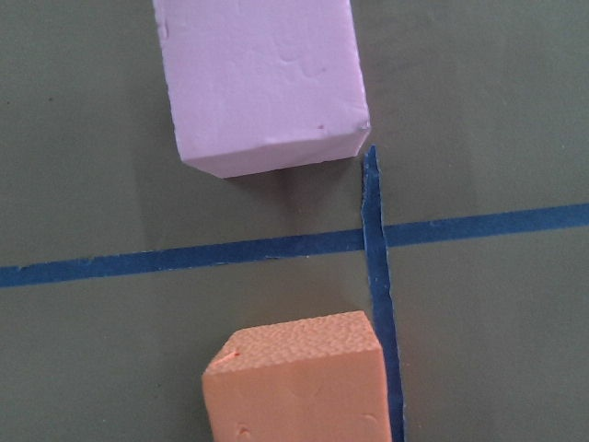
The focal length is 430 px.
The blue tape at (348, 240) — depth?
Approximately 19.3 centimeters.
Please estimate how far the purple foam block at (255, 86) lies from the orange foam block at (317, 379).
Looks like 9.4 centimeters.
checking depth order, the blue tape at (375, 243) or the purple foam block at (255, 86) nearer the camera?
It's the purple foam block.
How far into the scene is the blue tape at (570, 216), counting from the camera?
The blue tape at (570, 216) sits about 18.8 centimeters away.
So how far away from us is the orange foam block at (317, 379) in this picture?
13.2 centimeters from the camera.
